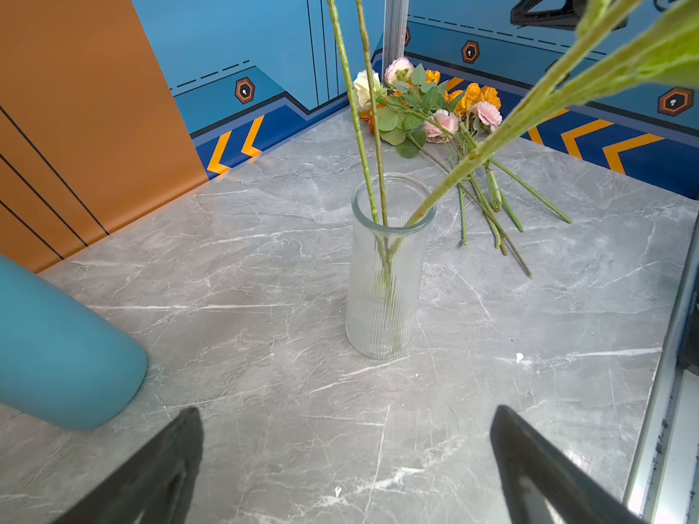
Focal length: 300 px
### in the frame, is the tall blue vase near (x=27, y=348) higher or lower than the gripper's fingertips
In the frame, the tall blue vase near (x=27, y=348) appears higher than the gripper's fingertips.

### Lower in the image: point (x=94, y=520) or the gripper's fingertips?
Point (x=94, y=520) is lower in the image.

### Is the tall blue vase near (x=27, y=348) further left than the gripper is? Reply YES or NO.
YES

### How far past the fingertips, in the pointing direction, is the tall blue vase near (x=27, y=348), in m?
Around 0.121 m to go.

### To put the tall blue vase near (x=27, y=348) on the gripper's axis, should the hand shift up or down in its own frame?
It's down.

